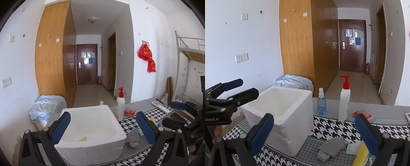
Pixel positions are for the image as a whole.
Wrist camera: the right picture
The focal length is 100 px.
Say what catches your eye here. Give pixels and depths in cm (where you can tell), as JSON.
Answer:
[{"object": "grey sock", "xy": [331, 148], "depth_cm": 24.9}, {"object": "red packet", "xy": [368, 116]}, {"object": "yellow cloth", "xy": [360, 157], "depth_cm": 18.5}, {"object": "blue spray bottle", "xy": [321, 104], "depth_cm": 44.0}, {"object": "white pump bottle", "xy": [344, 100], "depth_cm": 35.6}, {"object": "face mask", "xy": [352, 148], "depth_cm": 24.8}]

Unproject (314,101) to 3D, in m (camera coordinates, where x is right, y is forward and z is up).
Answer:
(0.040, 0.572, -0.105)

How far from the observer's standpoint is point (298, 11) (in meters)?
1.25

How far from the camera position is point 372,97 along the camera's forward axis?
185.4 centimetres

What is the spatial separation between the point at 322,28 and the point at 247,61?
1433 millimetres

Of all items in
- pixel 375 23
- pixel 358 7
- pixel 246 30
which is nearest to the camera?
pixel 246 30

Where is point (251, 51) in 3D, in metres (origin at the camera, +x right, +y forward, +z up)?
(-0.727, 1.118, 0.412)

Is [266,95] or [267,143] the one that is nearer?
[267,143]

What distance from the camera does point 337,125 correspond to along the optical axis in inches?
14.84

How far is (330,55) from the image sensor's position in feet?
7.93

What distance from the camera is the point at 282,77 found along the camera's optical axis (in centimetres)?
168.2

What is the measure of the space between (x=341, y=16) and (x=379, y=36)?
1.84 metres

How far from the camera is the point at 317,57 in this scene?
159.7cm

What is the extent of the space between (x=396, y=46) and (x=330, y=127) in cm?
155.1

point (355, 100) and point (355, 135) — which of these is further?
point (355, 100)

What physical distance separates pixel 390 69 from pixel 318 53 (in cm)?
130.1

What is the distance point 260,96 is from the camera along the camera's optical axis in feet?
1.09

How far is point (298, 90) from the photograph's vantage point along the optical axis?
13.85 inches
